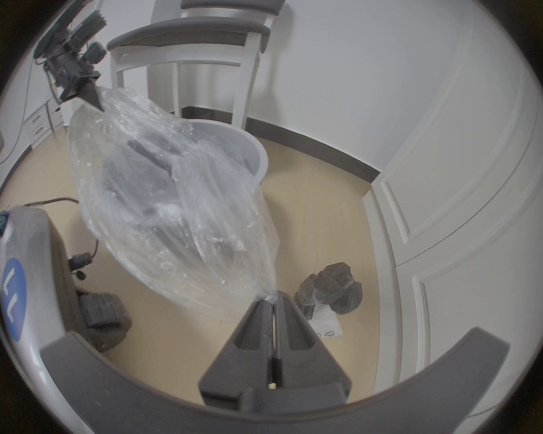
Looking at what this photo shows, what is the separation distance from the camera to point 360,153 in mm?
679

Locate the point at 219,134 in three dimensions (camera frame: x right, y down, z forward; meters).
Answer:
(-0.094, -0.151, 0.234)

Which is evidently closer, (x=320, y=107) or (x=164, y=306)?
(x=164, y=306)

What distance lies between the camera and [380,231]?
0.458 metres

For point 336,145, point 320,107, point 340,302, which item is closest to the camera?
point 340,302

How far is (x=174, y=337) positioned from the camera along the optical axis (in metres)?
0.201

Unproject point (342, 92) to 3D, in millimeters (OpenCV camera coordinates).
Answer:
(315, -555, 488)

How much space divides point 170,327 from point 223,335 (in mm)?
110

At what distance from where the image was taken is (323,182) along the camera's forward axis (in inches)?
24.84

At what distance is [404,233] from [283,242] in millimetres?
364

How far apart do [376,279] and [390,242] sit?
0.130m

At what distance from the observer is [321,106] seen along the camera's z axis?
1.847 feet

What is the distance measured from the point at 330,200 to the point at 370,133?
0.429 metres

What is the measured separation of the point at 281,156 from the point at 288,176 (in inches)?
6.26

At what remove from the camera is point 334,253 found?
0.420 metres

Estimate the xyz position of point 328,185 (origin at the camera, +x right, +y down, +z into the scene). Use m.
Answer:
(0.255, -0.146, 0.630)

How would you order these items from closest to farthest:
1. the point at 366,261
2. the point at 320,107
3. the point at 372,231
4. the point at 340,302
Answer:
the point at 340,302
the point at 366,261
the point at 372,231
the point at 320,107

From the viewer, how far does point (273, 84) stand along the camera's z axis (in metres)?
0.533

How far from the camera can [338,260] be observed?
40.6 cm

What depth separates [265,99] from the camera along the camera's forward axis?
1.945ft

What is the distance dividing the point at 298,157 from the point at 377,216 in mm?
464

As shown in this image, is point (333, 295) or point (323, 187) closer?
point (333, 295)

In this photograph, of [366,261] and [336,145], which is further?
[336,145]
